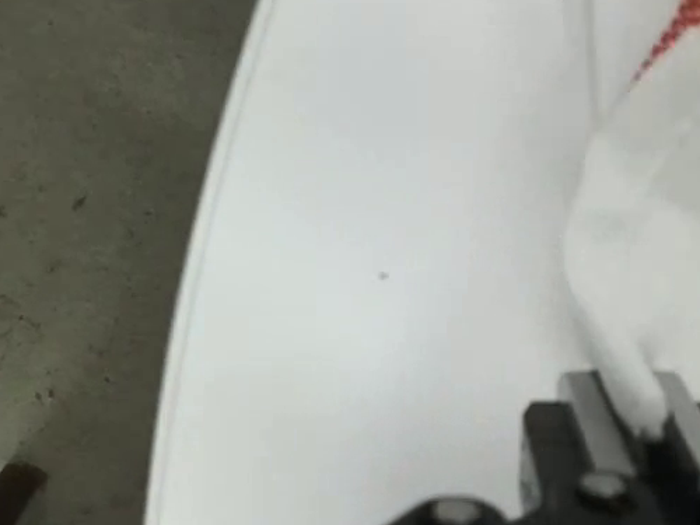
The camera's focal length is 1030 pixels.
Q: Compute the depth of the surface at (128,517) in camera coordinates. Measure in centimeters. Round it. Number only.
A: 96
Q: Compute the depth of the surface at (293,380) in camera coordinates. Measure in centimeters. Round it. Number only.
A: 21
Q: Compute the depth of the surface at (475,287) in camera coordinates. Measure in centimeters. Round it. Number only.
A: 20
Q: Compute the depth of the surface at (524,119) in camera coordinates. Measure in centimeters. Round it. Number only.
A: 20
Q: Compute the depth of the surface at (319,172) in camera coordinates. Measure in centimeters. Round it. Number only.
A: 20
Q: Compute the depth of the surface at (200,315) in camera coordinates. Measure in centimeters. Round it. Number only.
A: 20
